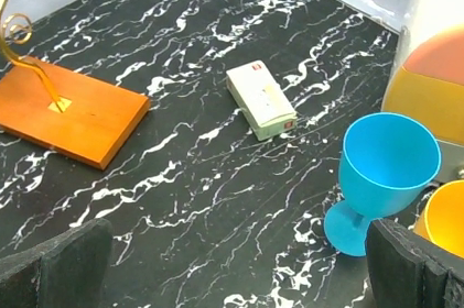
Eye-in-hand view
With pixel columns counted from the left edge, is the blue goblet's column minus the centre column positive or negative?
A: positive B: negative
A: positive
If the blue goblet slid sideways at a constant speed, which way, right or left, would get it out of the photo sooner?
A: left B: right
B: right
